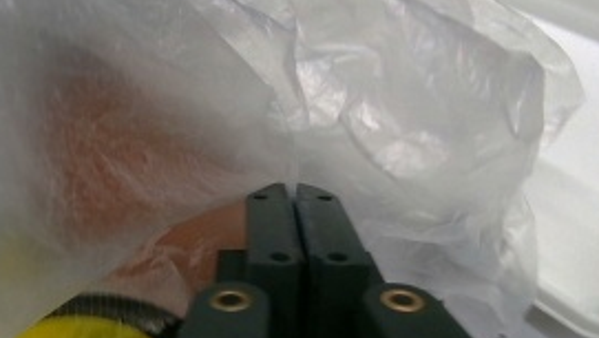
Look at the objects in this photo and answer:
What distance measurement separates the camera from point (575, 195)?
0.664ft

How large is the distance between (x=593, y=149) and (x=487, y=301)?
11.0cm

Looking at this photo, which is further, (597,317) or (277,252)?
(597,317)

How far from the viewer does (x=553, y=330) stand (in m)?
0.163

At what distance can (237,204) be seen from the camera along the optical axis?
0.147m

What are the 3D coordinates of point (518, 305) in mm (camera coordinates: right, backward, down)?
(69, -158, 44)

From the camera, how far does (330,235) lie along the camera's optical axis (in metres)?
0.090

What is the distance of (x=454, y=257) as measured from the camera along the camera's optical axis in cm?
14.9

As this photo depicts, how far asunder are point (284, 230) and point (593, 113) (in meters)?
0.200

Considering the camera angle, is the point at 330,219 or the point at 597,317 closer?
the point at 330,219

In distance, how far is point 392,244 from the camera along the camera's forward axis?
14.4 cm

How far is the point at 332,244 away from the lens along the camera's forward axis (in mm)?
86

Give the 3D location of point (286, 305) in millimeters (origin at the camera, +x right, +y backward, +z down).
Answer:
(-2, -80, 23)

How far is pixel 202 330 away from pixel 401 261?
9.1cm

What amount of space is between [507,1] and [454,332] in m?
0.274

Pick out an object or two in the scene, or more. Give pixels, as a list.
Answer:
- bag [376,76]

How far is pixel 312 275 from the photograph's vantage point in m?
0.081

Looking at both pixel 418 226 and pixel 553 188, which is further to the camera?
pixel 553 188
